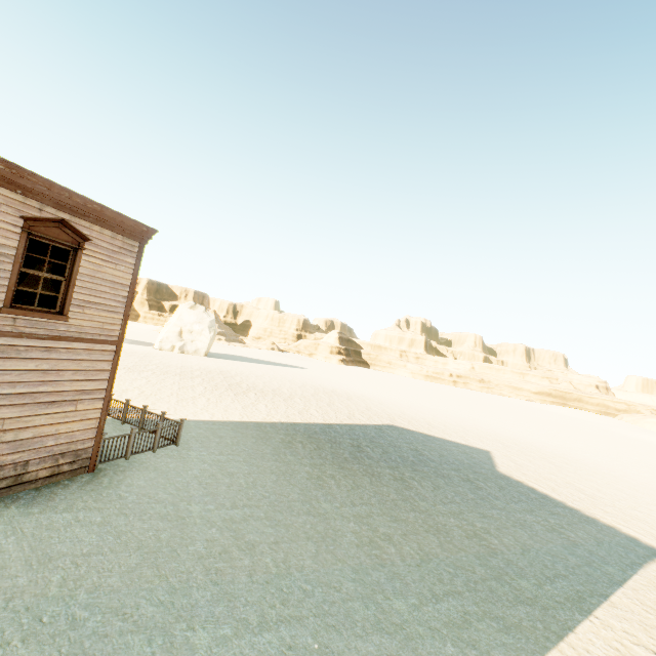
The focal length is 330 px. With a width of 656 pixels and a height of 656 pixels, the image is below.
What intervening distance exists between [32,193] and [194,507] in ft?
26.7

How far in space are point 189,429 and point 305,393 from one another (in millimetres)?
16853

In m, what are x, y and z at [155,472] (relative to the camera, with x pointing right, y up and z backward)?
(-5.21, -4.35, -9.90)

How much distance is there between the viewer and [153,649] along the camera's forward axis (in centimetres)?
469

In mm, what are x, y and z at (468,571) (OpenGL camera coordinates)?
(3427, -5920, -7977)

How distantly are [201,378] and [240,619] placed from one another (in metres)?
23.8

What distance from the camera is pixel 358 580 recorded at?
6.91 meters

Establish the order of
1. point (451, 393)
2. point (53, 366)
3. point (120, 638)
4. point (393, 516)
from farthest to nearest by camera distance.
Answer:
point (451, 393) > point (393, 516) > point (53, 366) > point (120, 638)

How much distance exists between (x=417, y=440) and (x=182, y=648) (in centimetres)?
1761

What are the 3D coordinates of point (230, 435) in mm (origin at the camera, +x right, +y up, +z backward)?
(-4353, -4763, -14586)

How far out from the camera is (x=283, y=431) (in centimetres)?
1681

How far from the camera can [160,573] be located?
6.08 metres

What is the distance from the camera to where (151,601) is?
546 cm

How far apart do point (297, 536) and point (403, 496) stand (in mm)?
5002

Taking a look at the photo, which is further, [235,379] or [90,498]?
[235,379]

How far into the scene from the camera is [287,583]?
253 inches

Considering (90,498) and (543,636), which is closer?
(543,636)

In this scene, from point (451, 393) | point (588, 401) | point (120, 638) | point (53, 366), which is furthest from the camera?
point (588, 401)

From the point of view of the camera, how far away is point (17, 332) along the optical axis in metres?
7.16

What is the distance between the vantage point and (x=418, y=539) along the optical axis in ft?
29.4

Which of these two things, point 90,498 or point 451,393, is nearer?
point 90,498

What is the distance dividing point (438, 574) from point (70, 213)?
12015 millimetres

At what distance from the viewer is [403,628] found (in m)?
5.89
